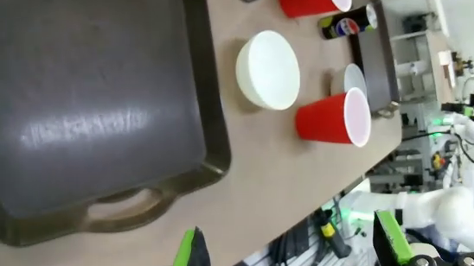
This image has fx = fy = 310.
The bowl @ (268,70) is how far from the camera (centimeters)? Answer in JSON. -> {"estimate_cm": 44.2}
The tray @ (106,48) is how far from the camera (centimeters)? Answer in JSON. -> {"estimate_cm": 29.5}
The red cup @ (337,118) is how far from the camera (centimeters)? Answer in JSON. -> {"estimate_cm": 46.4}
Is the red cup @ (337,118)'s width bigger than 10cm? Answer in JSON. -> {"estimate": false}
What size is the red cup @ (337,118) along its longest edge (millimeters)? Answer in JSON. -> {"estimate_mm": 126}
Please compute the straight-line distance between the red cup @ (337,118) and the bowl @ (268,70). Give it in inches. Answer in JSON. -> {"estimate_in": 5.0}
